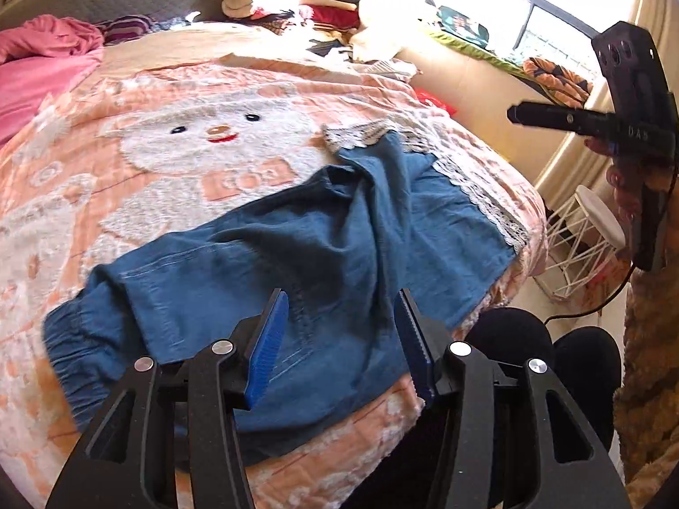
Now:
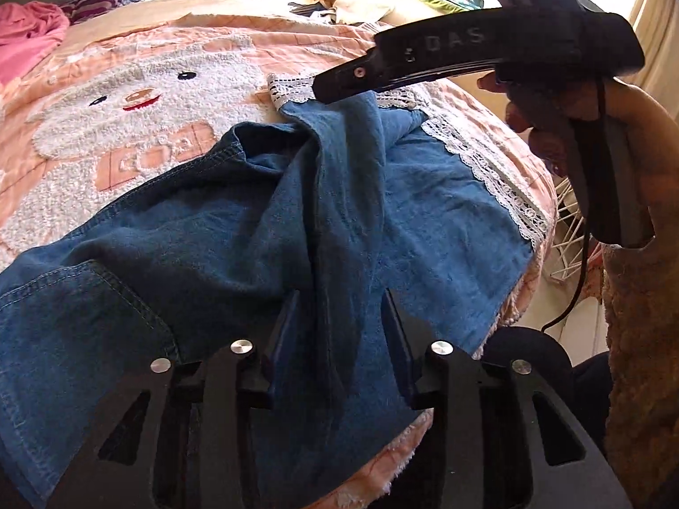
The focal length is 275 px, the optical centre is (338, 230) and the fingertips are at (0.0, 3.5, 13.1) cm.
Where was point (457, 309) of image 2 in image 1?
[458, 284]
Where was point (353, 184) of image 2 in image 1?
[393, 205]
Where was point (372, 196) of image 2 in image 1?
[403, 212]
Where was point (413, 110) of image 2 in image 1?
[427, 154]
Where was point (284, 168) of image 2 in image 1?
[352, 194]
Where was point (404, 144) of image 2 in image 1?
[421, 179]
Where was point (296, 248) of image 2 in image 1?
[368, 238]
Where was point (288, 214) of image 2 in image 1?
[362, 221]
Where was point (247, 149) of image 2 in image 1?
[332, 182]
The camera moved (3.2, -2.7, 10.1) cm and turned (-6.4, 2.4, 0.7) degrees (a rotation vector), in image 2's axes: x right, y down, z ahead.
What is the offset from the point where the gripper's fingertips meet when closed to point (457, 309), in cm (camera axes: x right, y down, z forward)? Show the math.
Same point in image 1: (458, 284)
Lens distortion: significant, but it mostly cancels in the depth
Without the rotation = (458, 284) rotated by (6.4, -2.4, -0.7) degrees = (443, 251)
Disparity in y = 251 - 309 = -58 px
Pixels from centre = 251 - 230 = 21 px
Depth = (focal length * move down - pixels from centre * move ahead) / disparity = (275 * (-2.7) - 21 * 10.1) / (-58) = (-742.5 - 212.1) / (-58) = -954.6 / (-58) = 16.5 cm
Right of the camera ~ 7.9 cm
Down from the camera ~ 5.3 cm
Offset = (right, down, depth) - fingertips = (7.9, 5.3, 16.5) - (0.0, 3.5, 13.1) = (7.9, 1.8, 3.4) cm
Between the fingers? no
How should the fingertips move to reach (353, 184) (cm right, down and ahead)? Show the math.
Same point in image 1: (393, 205)
Lens distortion: small
Without the rotation = (393, 205) rotated by (6.4, -2.4, -0.7) degrees = (381, 173)
Disparity in x = 381 - 353 = 28 px
Pixels from centre = 381 - 338 = 43 px
Depth = (focal length * move right - pixels from centre * move ahead) / disparity = (275 * 3.2 - 43 * 10.1) / 28 = (880 - 434.3) / 28 = 445.7 / 28 = 15.9 cm
Right of the camera = (x - centre x) * depth / focal length = (353 - 338) * 15.9 / 275 = 0.9 cm
Down from the camera = (y - centre y) * depth / focal length = (184 - 230) * 15.9 / 275 = -2.7 cm
Offset = (right, down, depth) - fingertips = (0.9, -2.7, 15.9) - (0.0, 3.5, 13.1) = (0.9, -6.2, 2.8) cm
Between the fingers? no
